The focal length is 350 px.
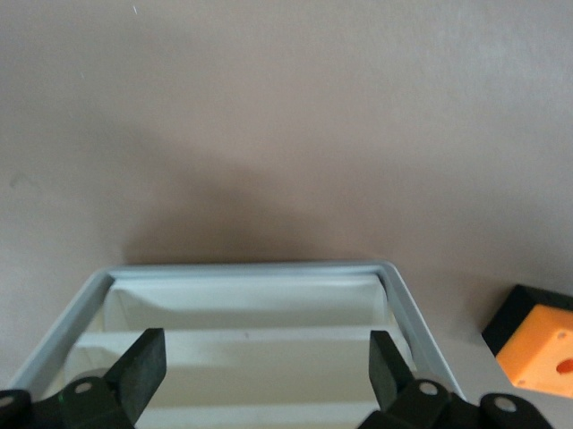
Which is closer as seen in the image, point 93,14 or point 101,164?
point 93,14

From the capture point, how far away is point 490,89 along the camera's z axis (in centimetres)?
26.7

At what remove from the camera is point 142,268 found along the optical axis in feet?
1.087

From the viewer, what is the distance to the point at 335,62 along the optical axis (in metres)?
0.258

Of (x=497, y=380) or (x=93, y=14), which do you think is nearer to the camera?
(x=93, y=14)

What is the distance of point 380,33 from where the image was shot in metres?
0.249

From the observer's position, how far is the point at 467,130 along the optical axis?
282 mm

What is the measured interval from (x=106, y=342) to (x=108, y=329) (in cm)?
4.1

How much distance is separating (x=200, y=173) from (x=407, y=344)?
0.708ft

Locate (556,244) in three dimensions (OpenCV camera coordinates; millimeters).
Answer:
(258, 25, 332)

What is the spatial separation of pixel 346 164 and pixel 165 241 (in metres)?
0.184

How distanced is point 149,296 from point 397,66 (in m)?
0.290

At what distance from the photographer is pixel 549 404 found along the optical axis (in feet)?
1.448

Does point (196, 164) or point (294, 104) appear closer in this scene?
point (294, 104)

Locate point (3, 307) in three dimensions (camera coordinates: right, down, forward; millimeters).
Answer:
(-305, 95, 367)

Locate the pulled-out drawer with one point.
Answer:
[252,309]

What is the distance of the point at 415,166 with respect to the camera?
296 millimetres

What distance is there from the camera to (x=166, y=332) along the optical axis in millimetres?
269
